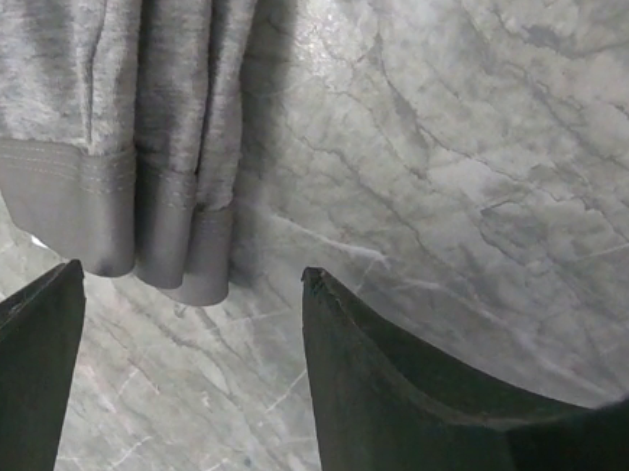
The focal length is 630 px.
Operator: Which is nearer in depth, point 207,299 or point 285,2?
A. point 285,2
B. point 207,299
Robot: A. point 285,2
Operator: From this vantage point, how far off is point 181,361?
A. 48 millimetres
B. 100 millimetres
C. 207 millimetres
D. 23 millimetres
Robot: C. 207 millimetres
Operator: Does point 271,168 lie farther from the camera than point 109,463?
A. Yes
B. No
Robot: B. No
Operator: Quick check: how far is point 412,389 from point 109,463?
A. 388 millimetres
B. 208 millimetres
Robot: B. 208 millimetres
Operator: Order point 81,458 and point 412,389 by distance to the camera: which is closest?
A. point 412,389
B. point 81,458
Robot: A. point 412,389
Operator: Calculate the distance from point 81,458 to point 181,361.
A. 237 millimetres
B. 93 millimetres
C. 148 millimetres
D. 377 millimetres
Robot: B. 93 millimetres
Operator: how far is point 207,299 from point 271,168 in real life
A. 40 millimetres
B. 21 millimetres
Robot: A. 40 millimetres
